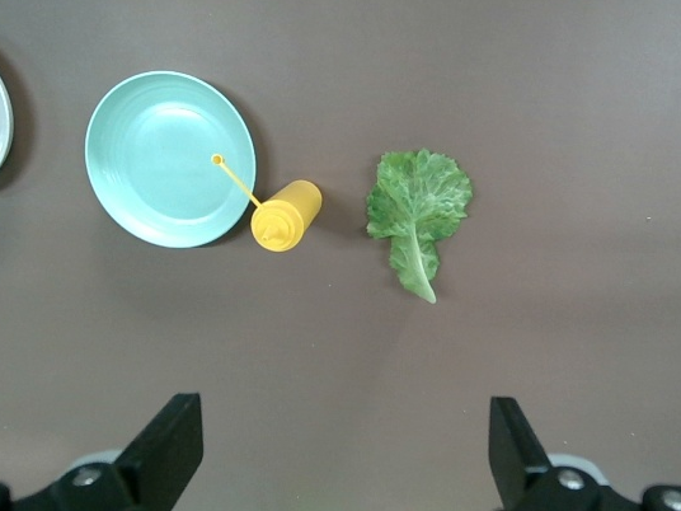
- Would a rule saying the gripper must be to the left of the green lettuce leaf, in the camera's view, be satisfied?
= yes
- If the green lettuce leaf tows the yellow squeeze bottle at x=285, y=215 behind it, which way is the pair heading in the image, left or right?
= right
